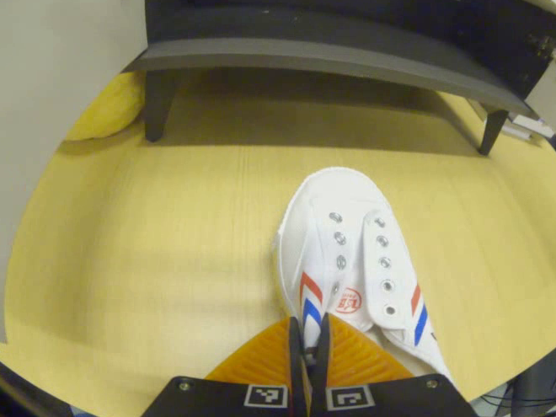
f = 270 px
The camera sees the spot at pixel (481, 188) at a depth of 26.5 centimeters.
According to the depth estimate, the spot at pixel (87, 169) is 24.7 centimeters from the camera.
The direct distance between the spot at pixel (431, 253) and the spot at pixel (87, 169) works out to 37.2 centimeters.
